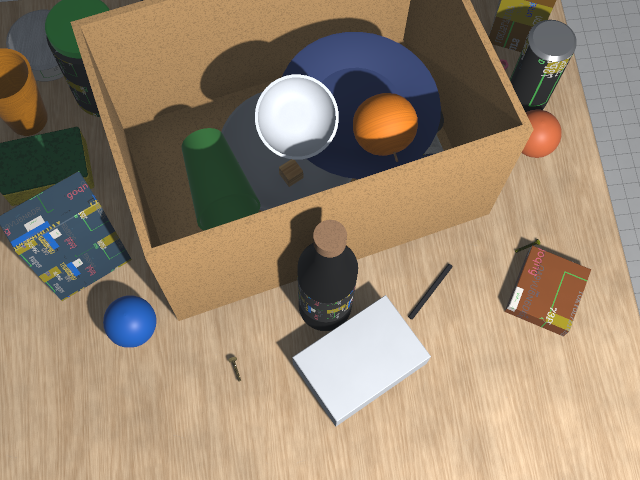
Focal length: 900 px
In this picture, how far from the camera is the box at column 65, row 236? Give it in mm. Answer: Its depth is about 882 mm.
Estimate the real-world distance between the box at column 65, row 236 and the point at column 256, row 70. Give it in mm. Answer: They're about 325 mm apart.
I want to know how far the point at column 401, row 312 is from the camera. Give it in mm. Answer: It's 1012 mm away.
Measure the point at column 90, row 70 to the point at column 599, row 179, straight line. Give it in mm. Answer: approx 599 mm
how far apart the point at column 401, row 312 and the point at column 501, row 272
Give it in mm. Answer: Close to 126 mm.
What depth does the camera see the point at column 256, row 70 at? Give it in mm. Answer: Close to 1071 mm.
Is the point at column 501, row 272 less than 2000 mm from the camera? Answer: yes
Is the point at column 599, row 179 nearer than 600 mm to the camera or not? Answer: no
